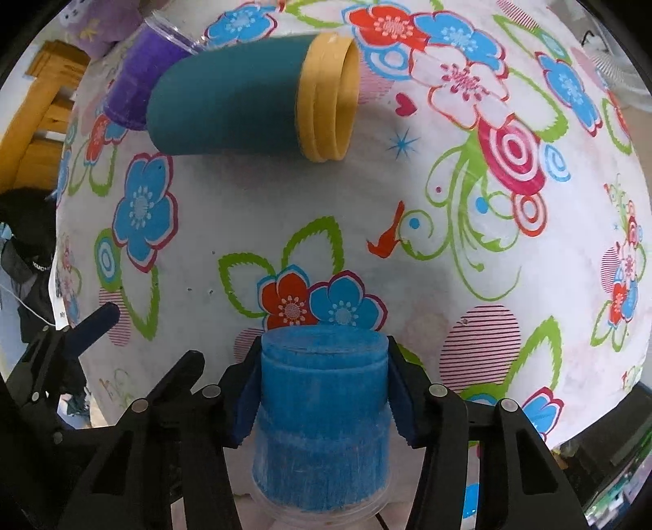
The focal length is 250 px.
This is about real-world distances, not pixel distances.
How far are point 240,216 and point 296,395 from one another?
10.4 cm

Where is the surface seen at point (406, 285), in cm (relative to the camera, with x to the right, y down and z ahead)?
(4.3, 0.4, 12.8)

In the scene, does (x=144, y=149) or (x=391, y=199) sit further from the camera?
(x=144, y=149)

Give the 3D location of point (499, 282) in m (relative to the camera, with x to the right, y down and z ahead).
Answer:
(0.100, 0.002, 0.118)

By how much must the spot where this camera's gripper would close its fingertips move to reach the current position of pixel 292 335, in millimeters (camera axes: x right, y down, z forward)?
(-15, -12, -20)

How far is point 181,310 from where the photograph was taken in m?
0.15

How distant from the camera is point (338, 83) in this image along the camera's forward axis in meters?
0.07

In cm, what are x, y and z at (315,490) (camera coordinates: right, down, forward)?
(-0.3, 8.2, 7.2)

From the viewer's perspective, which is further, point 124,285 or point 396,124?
point 124,285

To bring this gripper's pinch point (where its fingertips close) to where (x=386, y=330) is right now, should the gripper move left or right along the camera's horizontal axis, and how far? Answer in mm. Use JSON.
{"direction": "right", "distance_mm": 33}

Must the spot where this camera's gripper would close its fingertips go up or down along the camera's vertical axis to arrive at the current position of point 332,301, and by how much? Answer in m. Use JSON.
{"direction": "up", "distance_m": 0.025}

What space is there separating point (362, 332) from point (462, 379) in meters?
0.07

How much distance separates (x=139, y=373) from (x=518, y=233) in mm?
311

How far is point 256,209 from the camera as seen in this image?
5.35 inches

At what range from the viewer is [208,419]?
0.208 feet

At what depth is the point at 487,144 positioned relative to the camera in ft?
0.36

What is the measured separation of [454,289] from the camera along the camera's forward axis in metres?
0.12

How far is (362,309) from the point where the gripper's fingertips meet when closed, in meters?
0.03

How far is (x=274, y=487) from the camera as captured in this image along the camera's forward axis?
0.253 feet

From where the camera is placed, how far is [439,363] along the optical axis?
129mm

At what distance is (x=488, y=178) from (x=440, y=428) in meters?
0.13

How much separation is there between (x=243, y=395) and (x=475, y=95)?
0.20 meters

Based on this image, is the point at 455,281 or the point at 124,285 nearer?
the point at 455,281

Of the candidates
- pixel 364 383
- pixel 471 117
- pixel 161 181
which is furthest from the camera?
pixel 161 181

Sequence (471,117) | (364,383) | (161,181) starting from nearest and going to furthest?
(364,383) < (471,117) < (161,181)

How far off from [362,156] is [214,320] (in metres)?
0.13

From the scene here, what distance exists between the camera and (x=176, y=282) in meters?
0.15
